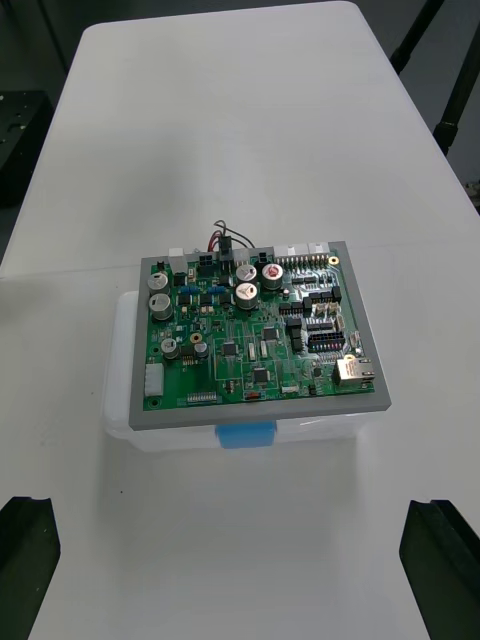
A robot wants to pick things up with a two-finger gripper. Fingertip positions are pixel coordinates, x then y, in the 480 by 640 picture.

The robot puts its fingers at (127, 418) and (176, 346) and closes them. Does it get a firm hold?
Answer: No

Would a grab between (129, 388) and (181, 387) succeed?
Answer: Yes

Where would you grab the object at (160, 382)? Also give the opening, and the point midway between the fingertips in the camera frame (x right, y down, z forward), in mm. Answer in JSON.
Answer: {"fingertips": [[133, 382], [178, 380]], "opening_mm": 35, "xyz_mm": [-59, 46, 297]}

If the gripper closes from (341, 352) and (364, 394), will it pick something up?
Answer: Yes

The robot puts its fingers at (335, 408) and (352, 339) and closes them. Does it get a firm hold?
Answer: Yes

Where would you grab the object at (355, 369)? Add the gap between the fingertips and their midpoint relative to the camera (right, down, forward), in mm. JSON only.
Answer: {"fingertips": [[345, 346], [357, 399]], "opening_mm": 42, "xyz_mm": [87, 38, 292]}

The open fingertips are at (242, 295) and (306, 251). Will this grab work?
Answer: No

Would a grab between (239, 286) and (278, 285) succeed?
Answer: No

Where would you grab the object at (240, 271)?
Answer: [[222, 290], [295, 290]]

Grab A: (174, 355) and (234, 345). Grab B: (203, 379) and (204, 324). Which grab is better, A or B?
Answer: B

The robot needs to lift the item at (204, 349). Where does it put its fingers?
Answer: [[186, 370], [187, 333]]

